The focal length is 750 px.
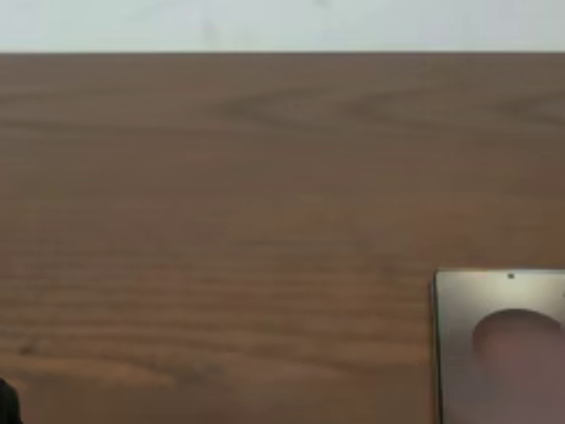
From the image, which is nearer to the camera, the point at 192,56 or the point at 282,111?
the point at 282,111

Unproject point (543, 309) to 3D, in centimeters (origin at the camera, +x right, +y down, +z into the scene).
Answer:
(12.0, 4.5, 33.5)

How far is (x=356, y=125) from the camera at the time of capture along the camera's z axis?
504 millimetres

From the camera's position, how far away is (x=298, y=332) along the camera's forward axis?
0.348 meters

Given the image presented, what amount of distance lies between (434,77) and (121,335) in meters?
0.323

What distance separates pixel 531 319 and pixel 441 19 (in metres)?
0.326

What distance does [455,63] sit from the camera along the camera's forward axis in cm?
58.6

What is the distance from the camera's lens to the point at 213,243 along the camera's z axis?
405mm

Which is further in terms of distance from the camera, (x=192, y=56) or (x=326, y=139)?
(x=192, y=56)

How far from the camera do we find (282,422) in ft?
1.007

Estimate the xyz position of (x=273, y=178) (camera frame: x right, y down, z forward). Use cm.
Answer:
(-0.4, -2.0, 45.6)

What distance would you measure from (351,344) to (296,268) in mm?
60

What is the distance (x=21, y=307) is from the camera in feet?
1.223

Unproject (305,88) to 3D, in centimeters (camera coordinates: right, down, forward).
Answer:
(1.8, -9.1, 55.2)

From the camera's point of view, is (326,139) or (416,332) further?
(326,139)

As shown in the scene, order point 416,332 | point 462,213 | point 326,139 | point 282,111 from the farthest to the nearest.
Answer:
point 282,111 → point 326,139 → point 462,213 → point 416,332

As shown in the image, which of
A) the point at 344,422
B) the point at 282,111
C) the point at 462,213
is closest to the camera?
the point at 344,422

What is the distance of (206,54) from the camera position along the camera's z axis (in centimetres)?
60.8

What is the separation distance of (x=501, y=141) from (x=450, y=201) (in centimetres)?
8.1

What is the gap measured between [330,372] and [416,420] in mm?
44

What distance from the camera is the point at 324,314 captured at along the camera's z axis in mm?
357

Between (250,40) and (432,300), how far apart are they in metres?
0.322

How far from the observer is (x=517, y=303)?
34.1 cm
